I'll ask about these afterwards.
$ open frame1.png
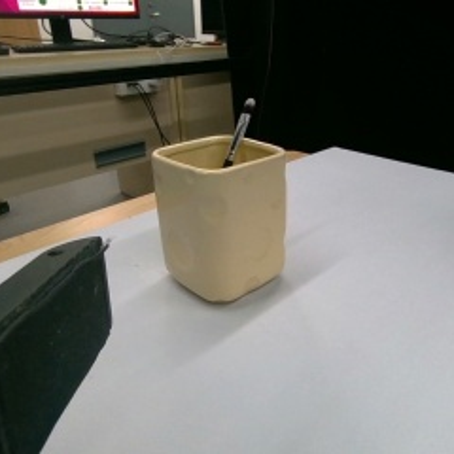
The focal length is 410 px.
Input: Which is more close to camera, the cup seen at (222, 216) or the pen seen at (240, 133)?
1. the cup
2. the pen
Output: 1.
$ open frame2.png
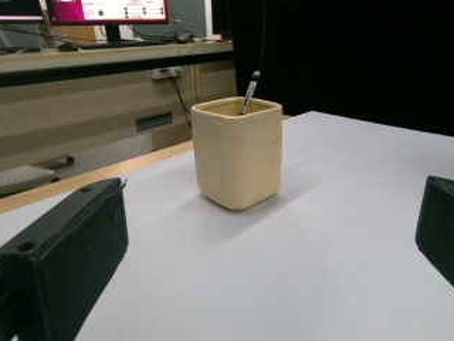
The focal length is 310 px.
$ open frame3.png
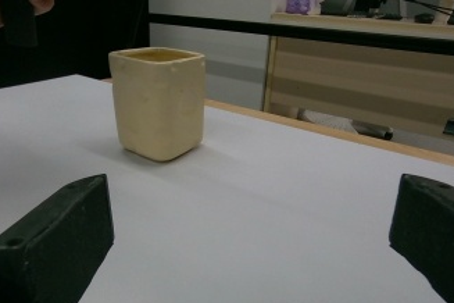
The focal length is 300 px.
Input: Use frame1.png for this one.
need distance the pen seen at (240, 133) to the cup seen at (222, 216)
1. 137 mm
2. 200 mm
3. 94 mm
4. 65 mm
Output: 3.
